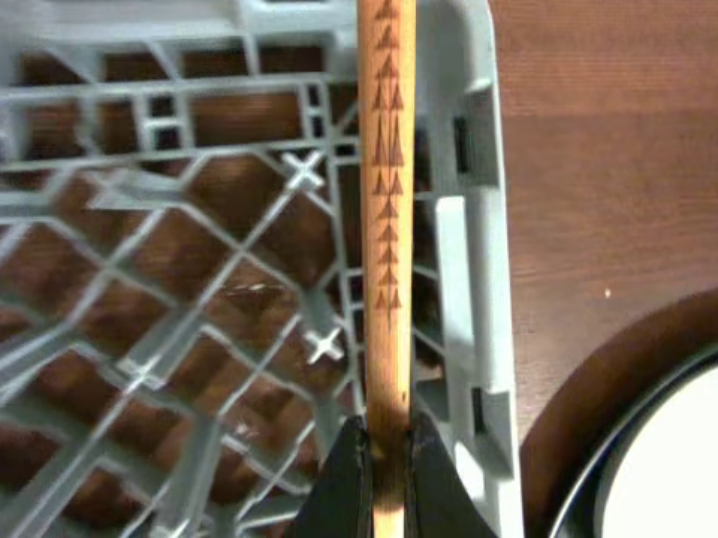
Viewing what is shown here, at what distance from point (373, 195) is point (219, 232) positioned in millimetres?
156

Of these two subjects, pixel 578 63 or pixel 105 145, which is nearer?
pixel 105 145

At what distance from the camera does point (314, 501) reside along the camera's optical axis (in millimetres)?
63

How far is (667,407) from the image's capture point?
0.26m

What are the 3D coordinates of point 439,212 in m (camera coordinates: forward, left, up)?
(0.182, -0.030, 0.021)

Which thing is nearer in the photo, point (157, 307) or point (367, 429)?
point (367, 429)

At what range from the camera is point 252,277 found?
0.779 ft

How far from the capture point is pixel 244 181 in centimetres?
23.1

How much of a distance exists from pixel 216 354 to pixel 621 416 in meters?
0.22

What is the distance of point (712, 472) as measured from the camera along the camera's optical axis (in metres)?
0.29

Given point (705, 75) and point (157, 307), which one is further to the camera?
point (705, 75)

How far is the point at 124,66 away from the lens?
0.690 feet

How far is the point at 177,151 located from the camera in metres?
0.21

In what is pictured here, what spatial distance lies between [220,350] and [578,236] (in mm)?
198

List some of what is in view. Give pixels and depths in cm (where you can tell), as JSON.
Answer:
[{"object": "grey dishwasher rack", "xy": [459, 224]}, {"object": "wooden chopsticks", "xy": [385, 209], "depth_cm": 7.8}]

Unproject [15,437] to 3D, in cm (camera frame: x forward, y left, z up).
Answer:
(22.6, 15.3, -7.5)

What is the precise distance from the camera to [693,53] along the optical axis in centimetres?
25.9

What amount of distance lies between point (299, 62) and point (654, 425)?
0.28m
